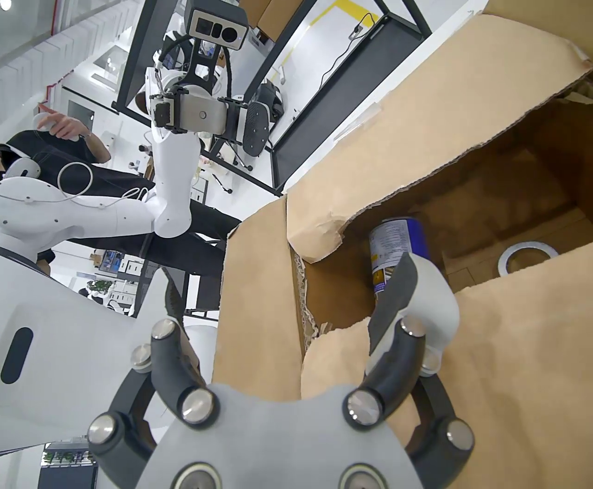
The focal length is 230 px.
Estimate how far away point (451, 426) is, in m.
0.06
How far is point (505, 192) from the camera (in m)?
0.23
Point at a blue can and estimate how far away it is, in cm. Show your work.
Pixel: (398, 246)
Edge pixels: (371, 258), (428, 250)
Apparent size = √((428 − 371)² + (258 − 250)²) = 58 px
True size ≈ 6.3 cm
Depth = focal length × true size ÷ apparent size = 230 × 6.3 ÷ 58 = 25.0 cm
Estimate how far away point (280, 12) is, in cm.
54.5
